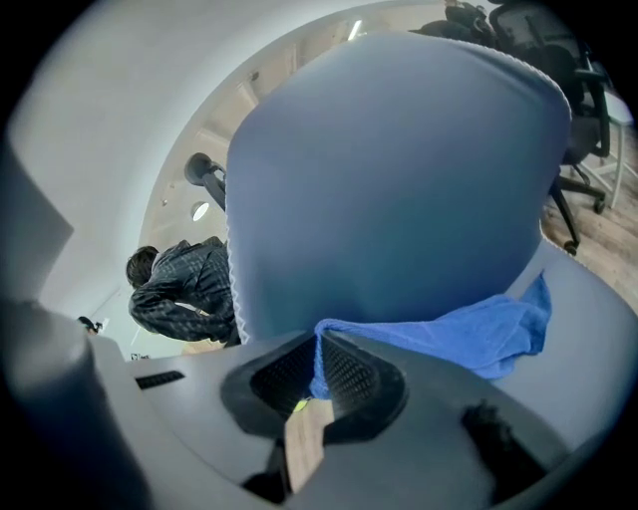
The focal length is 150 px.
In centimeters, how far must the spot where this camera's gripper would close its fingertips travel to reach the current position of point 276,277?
4.6

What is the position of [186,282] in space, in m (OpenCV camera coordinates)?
(-0.475, 0.093, 0.421)

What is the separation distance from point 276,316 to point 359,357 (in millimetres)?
69

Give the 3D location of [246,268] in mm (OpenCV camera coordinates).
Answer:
(-59, 10, 110)

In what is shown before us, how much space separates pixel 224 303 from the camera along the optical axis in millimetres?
530

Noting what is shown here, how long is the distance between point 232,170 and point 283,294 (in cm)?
12.1

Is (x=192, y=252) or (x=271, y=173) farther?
(x=192, y=252)

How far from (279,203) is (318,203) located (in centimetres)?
3.1

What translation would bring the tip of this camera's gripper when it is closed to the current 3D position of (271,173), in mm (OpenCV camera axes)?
(-34, -120, 4)

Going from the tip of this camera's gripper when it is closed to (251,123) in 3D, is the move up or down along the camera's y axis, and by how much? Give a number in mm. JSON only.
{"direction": "up", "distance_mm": 174}

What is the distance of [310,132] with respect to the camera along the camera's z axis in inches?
3.78

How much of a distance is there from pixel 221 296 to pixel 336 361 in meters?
0.598

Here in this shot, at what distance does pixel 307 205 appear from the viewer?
0.110 meters

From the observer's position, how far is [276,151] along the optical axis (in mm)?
105

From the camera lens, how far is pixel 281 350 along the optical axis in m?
0.073

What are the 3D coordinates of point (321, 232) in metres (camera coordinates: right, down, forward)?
(0.000, -0.018, 0.111)

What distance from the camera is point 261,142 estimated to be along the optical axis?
104 mm

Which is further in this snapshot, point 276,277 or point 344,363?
point 276,277

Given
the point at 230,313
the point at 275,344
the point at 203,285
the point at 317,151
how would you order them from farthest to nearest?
the point at 230,313
the point at 203,285
the point at 317,151
the point at 275,344

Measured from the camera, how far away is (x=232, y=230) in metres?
0.117

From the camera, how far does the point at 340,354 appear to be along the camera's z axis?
0.082 metres

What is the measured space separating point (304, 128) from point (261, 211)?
0.074 metres

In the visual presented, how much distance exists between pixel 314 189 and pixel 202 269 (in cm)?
58.4

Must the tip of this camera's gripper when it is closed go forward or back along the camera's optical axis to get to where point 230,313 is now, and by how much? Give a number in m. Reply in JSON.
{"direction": "forward", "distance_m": 0.441}

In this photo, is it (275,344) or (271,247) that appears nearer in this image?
(275,344)

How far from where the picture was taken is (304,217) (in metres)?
0.112

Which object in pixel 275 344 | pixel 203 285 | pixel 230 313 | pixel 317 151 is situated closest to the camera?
pixel 275 344
